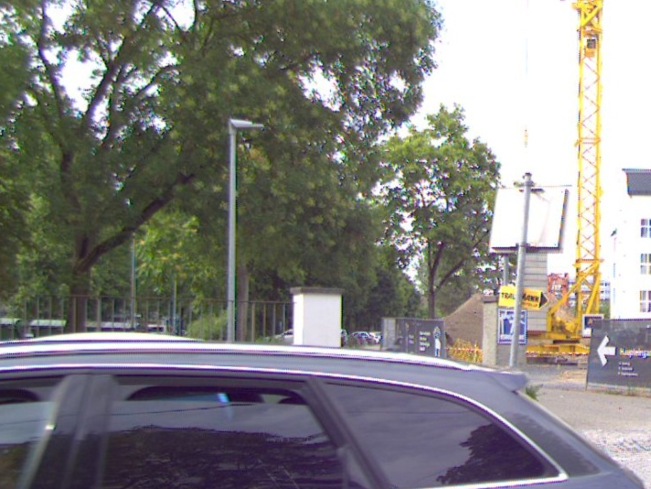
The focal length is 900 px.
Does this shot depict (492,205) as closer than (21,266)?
Yes

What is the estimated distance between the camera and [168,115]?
1734cm

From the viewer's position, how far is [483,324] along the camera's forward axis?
1372cm

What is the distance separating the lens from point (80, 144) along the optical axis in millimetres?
18547

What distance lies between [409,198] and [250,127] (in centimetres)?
2738

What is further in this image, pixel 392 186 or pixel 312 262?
pixel 392 186

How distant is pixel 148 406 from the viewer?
2.66 m

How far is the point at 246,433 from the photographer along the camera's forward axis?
294cm

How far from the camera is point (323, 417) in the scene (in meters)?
2.74

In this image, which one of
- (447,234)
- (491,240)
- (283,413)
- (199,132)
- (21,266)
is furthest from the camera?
(21,266)

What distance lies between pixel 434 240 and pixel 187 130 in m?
31.6

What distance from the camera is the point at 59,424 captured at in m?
2.52

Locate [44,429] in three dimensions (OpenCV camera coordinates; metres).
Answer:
(-0.72, 0.47, 2.53)

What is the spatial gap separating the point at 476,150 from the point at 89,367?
41.8 metres

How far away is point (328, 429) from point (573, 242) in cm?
4073

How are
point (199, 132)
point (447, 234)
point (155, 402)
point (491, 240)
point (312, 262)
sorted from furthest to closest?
point (447, 234) > point (312, 262) > point (199, 132) > point (491, 240) > point (155, 402)

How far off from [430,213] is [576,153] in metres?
7.39

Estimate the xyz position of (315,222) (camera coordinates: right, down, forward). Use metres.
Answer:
(-0.14, -0.40, 18.89)

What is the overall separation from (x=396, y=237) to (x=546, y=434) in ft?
130

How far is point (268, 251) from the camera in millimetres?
27131

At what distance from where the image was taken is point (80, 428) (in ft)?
8.37

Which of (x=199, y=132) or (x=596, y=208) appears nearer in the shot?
(x=199, y=132)

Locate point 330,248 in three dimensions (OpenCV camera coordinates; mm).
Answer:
(167, 104, 20912)
